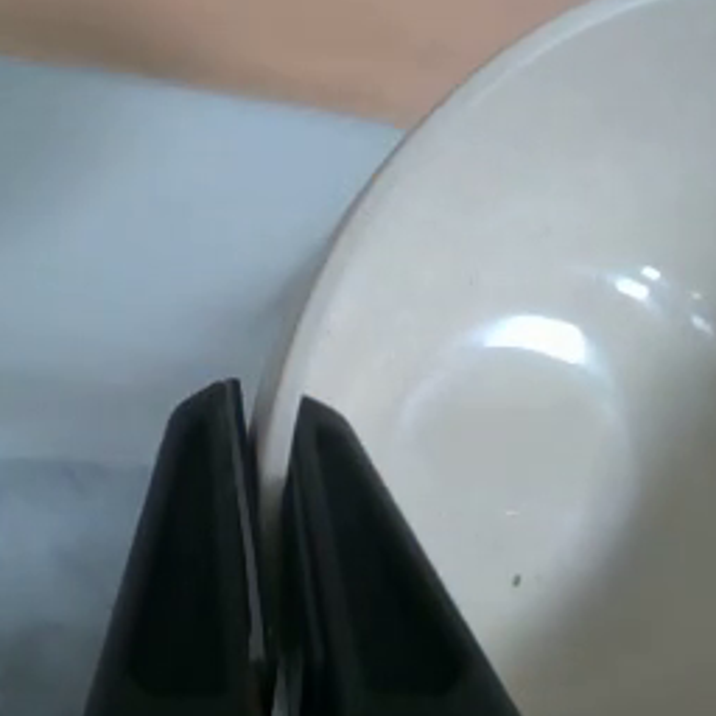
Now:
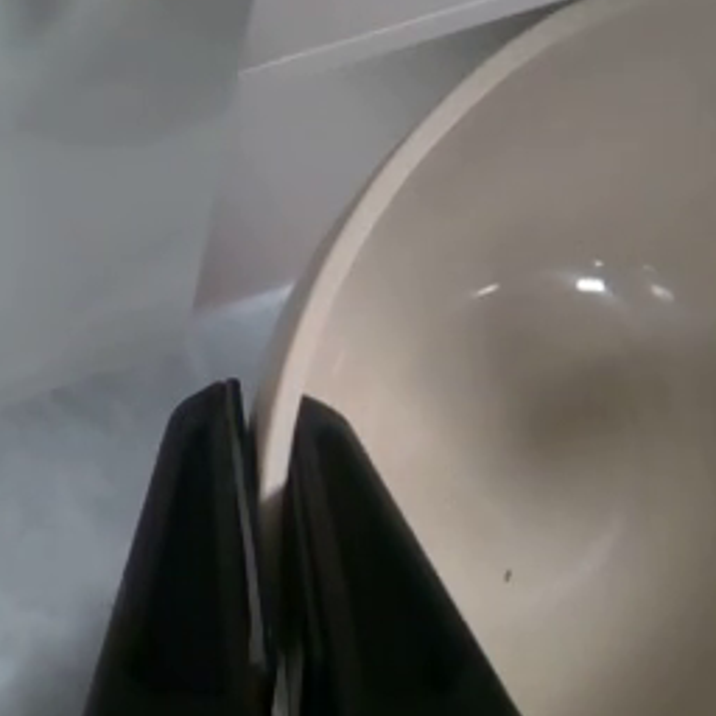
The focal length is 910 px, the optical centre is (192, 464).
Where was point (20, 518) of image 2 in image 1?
[16, 527]
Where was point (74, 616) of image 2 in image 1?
[28, 611]
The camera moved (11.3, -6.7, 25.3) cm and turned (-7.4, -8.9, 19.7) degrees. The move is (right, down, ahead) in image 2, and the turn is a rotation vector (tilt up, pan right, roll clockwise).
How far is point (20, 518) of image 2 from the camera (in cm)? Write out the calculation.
In image 1: (16, 527)
Lens distortion: small
Corrected for the turn = (16, 527) rotated by (7.4, 8.9, -19.7) degrees = (168, 442)
Disparity in x = 168 - 20 = 148 px
Pixels from centre = 168 - 192 = -24 px
Depth = (focal length · move right - pixels from centre · move ahead) / disparity = (910 · 11.3 - (-24) · 25.3) / 148 = (10283 - (-607.2)) / 148 = 10890.2 / 148 = 73.6 cm
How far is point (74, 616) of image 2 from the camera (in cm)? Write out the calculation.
In image 1: (28, 611)
Lens distortion: small
Corrected for the turn = (28, 611) rotated by (7.4, 8.9, -19.7) degrees = (207, 515)
Disparity in x = 207 - 74 = 133 px
Pixels from centre = 207 - 192 = 15 px
Depth = (focal length · move right - pixels from centre · move ahead) / disparity = (910 · 11.3 - 15 · 25.3) / 133 = (10283 - 379.5) / 133 = 9903.5 / 133 = 74.5 cm
